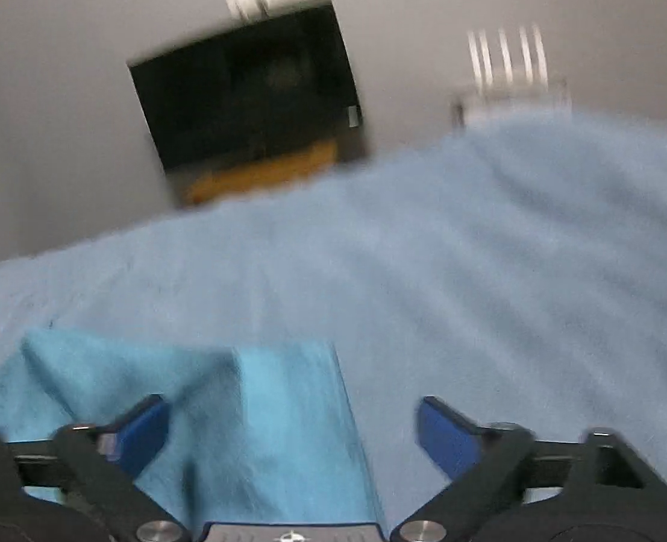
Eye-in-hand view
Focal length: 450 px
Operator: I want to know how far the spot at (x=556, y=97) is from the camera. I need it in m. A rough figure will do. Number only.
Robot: 1.60
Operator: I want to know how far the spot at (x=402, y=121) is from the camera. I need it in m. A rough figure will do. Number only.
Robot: 1.74
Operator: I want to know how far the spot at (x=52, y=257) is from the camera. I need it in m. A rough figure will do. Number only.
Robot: 0.83
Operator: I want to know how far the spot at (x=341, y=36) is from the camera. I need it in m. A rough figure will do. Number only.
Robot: 1.46
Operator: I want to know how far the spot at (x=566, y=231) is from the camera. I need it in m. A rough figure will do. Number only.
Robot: 0.44
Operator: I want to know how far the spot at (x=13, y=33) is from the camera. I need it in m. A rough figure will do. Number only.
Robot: 1.57
